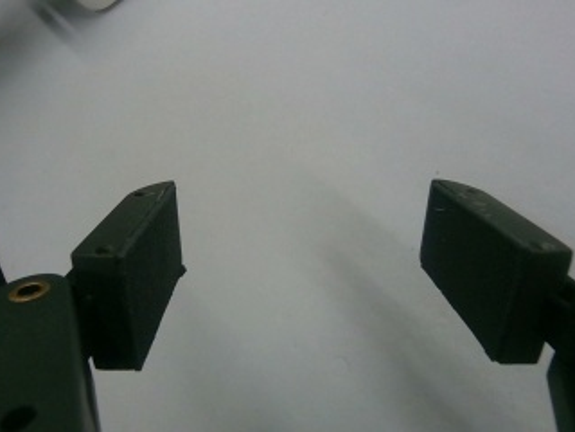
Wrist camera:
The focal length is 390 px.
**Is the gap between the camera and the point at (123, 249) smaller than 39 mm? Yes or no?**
No

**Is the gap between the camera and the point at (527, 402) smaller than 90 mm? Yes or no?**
No

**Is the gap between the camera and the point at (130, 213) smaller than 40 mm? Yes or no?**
No

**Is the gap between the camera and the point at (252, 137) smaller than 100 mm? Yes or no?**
No

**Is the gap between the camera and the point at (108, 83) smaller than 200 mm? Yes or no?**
No

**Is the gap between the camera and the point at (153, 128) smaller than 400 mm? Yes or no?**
Yes

